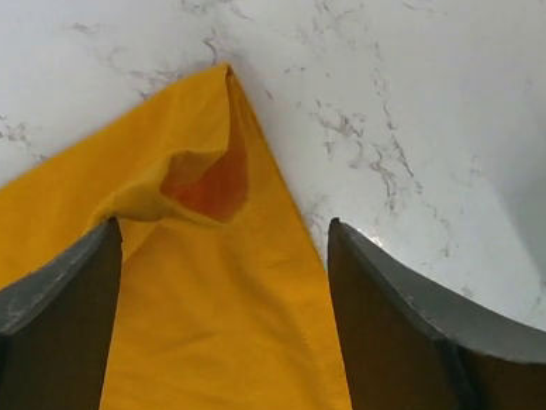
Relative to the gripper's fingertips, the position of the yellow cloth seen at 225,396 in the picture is lower.
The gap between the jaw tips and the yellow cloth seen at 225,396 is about 115 mm.
